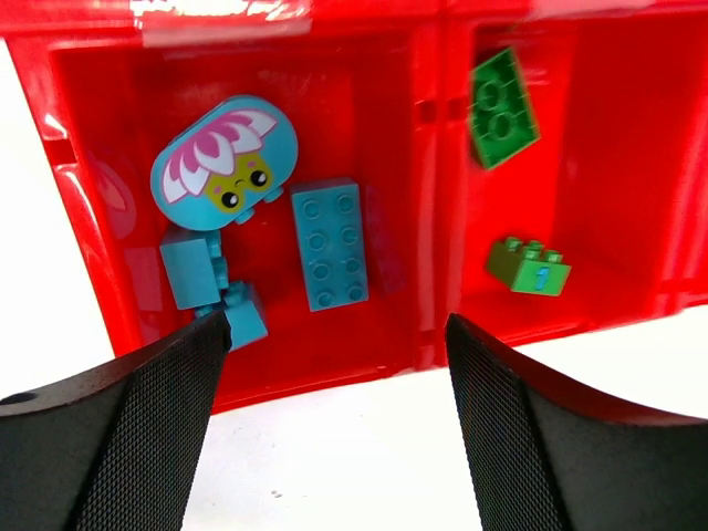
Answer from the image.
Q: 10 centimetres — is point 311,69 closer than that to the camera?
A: no
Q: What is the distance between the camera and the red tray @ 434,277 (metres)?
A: 0.166 metres
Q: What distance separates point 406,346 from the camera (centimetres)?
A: 18.9 centimetres
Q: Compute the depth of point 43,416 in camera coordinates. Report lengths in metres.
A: 0.063 metres
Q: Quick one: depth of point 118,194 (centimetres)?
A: 14.4 centimetres
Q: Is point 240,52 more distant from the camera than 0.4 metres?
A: no
